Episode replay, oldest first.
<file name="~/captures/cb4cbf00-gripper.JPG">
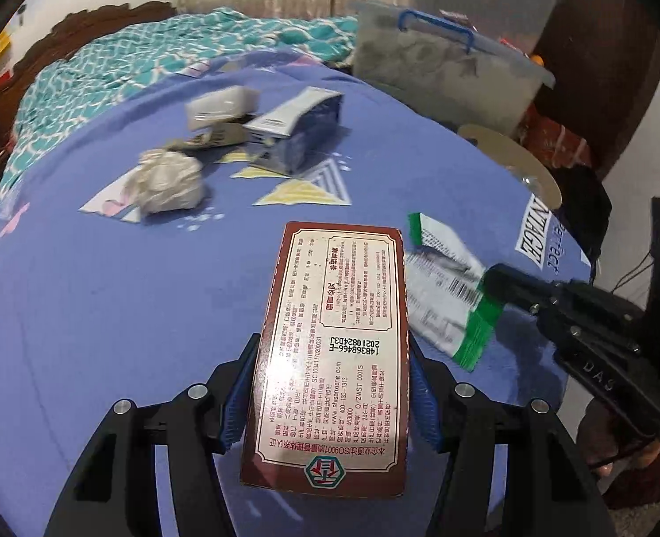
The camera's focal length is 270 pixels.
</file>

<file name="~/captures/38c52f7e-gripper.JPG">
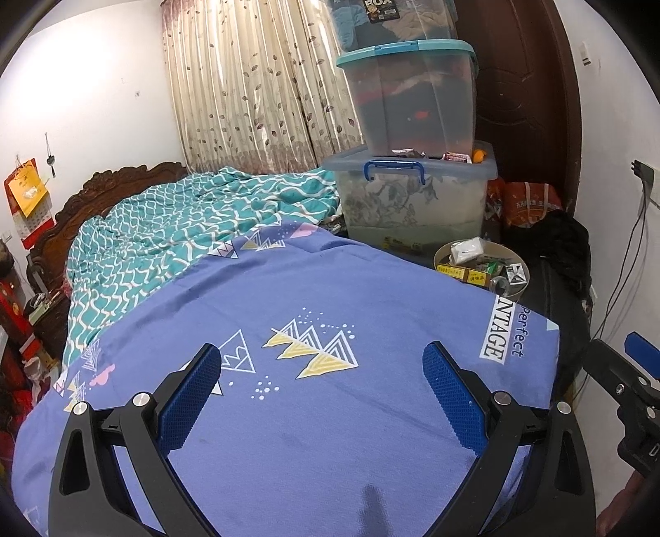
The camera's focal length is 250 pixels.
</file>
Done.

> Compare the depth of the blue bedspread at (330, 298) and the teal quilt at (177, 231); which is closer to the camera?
The closer one is the blue bedspread.
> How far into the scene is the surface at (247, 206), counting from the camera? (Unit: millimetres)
Approximately 1042 millimetres.
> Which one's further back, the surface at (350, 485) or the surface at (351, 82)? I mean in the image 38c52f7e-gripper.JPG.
The surface at (351, 82), I'd say.
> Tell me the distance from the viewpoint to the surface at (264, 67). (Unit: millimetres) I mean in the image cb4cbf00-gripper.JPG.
That's 423 millimetres.
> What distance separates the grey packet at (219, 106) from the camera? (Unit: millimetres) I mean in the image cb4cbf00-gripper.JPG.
Its depth is about 209 millimetres.
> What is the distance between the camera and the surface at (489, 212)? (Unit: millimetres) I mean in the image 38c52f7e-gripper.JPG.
Approximately 1007 millimetres.
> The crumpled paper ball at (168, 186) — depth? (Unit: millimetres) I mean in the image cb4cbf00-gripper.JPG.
It's 176 millimetres away.
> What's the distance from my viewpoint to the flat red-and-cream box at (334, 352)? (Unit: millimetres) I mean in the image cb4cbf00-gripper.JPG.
It's roughly 97 millimetres from the lens.
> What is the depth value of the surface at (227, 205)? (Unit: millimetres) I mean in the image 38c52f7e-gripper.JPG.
Close to 1178 millimetres.
